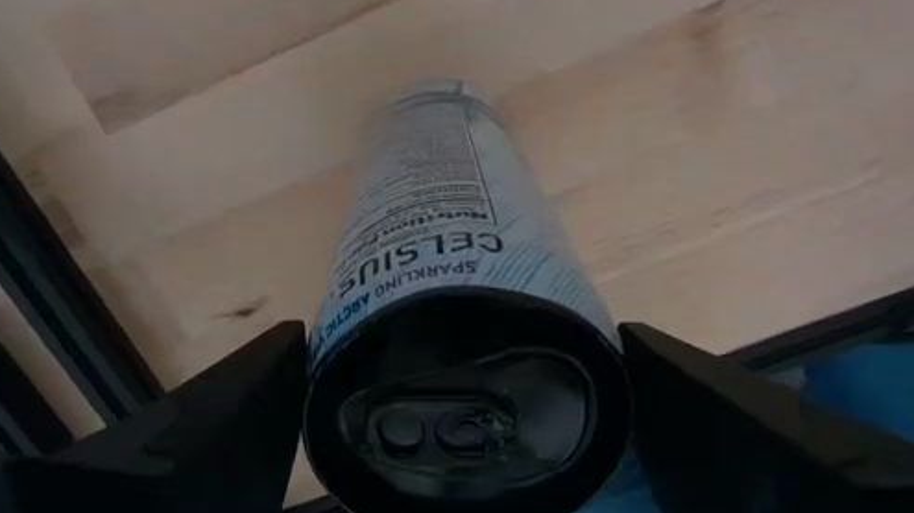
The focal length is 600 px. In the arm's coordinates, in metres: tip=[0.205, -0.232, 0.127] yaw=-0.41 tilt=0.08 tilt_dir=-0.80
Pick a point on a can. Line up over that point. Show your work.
Can: pixel (453, 318)
Where the gripper would land: (474, 353)
Error right in the image ≈ -0.005 m
Error up in the image ≈ 0.012 m
Image right, in the arm's axes = (cos(yaw), sin(yaw)) = (cos(-0.41), sin(-0.41)) = (0.917, -0.399)
Image up, in the arm's axes = (-sin(yaw), cos(yaw)) = (0.399, 0.917)
Move = error right × image right + error up × image up = -0.005 × (0.917, -0.399) + 0.012 × (0.399, 0.917) = (0.000, 0.013) m
Goal = tip + move = (0.205, -0.232) + (0.000, 0.013) = (0.205, -0.219) m
Distance to move = √(0.000² + 0.013²) = 0.013 m
Lined up to begin with (within 0.02 m)? 0.013 < 0.02, so yes
